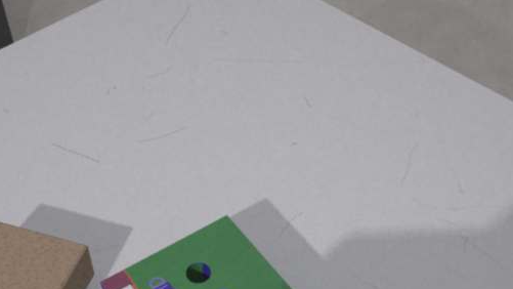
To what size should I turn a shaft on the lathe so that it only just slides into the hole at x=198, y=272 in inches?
0.3in

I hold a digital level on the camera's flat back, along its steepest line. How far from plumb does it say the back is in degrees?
45 deg

